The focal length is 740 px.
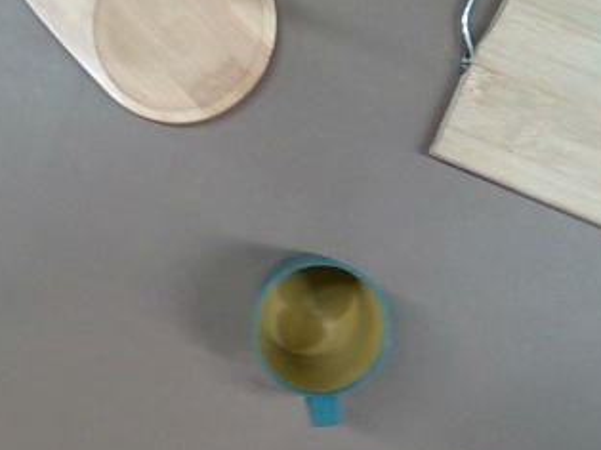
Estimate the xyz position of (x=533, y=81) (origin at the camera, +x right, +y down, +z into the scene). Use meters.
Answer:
(0.154, -0.096, 0.525)

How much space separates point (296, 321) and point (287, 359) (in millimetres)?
32

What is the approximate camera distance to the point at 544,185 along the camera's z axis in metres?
0.53

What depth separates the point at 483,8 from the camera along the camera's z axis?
538 mm

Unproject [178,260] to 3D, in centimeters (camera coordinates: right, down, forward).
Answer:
(-9.0, 2.6, 53.3)

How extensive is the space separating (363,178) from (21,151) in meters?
0.25

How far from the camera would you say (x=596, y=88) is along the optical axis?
1.732 ft

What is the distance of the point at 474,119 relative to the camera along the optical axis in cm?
52.4

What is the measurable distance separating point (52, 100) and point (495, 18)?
316 mm

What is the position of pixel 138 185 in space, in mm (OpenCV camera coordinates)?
(-118, -28, 530)

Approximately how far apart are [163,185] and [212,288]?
8.3cm

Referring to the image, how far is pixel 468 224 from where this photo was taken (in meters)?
0.54

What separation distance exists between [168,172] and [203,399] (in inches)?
6.65

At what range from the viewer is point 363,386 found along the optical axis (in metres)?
0.54

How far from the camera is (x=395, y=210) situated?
54.1 centimetres

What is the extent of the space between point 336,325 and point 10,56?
0.31 m

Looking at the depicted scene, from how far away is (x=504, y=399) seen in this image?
54.9cm

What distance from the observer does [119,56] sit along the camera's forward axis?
0.52 m
